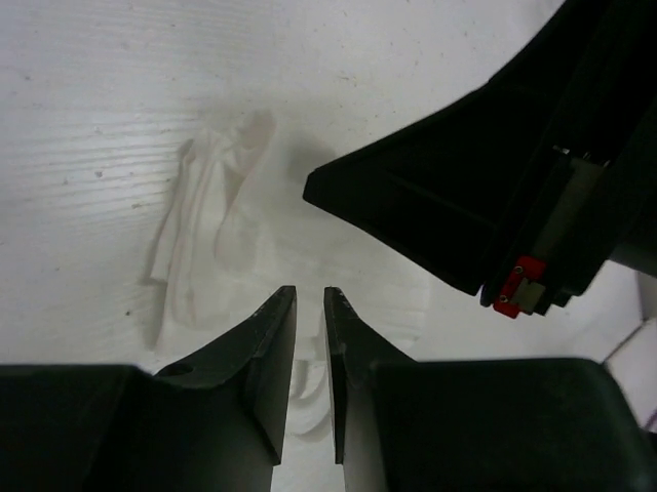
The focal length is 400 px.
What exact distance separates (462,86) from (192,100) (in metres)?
0.237

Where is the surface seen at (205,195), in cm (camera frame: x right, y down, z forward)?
(-5.8, -2.9, 20.2)

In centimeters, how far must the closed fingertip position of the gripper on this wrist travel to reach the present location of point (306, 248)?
9.0

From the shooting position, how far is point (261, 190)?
22.1 centimetres

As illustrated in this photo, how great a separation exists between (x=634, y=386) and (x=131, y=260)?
2.065ft

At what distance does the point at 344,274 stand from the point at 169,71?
0.485ft

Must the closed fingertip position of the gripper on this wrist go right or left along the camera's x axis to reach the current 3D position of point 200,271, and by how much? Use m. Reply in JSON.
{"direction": "left", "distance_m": 0.055}

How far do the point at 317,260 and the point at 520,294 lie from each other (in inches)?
5.52

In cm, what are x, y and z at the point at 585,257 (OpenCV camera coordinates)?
(7.1, 0.2, 10.6)

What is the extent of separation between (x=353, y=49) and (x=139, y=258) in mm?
192

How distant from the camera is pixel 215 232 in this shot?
0.205 meters

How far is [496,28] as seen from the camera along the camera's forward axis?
37.2 cm

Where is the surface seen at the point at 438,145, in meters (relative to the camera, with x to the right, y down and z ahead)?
(0.039, -0.036, 0.134)

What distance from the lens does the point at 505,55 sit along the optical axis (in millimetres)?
379

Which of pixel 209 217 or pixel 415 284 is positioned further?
pixel 415 284

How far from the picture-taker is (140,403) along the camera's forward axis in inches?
1.35

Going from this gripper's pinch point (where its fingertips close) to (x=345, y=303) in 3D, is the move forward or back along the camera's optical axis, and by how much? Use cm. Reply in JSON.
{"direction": "back", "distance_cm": 2.6}

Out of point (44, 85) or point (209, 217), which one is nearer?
point (44, 85)

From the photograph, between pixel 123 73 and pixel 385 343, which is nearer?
pixel 385 343

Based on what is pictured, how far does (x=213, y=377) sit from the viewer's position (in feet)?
0.224

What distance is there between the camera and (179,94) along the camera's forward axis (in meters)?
0.197

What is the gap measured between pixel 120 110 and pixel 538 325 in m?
0.398

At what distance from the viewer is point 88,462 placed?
0.029 m

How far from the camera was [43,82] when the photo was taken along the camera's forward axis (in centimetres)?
16.4

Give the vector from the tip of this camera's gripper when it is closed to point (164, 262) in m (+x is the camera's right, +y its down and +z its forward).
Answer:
(-0.069, -0.011, 0.040)

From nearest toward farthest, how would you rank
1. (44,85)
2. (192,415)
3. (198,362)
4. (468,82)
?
1. (192,415)
2. (198,362)
3. (44,85)
4. (468,82)

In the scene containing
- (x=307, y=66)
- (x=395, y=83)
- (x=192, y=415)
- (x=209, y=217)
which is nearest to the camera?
(x=192, y=415)
